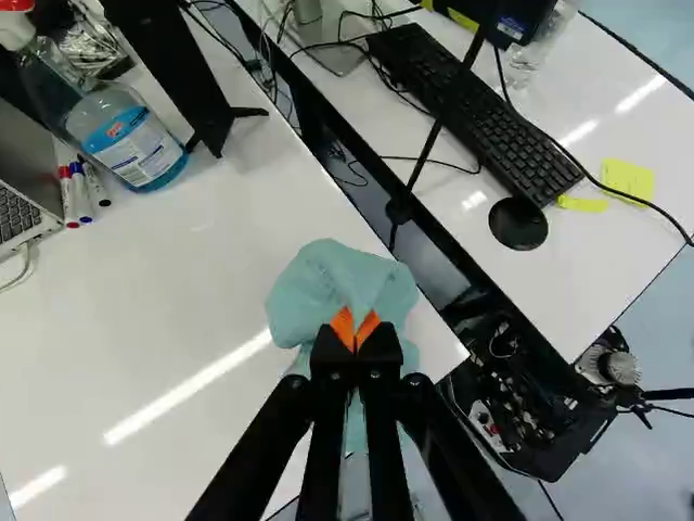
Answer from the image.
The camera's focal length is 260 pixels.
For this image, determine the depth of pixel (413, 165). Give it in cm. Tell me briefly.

The range from the camera to pixel (413, 165) is 42.8 cm.

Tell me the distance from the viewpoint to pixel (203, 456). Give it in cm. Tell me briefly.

Relative to the camera, pixel (203, 456) sits at a depth of 31.5 cm.

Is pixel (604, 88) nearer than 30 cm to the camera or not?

no

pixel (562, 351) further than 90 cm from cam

no

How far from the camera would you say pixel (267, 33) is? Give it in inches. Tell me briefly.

Pixel (267, 33) sits 20.5 in from the camera.

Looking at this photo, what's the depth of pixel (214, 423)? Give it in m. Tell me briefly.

In this image, the depth of pixel (214, 423) is roughly 0.326 m.

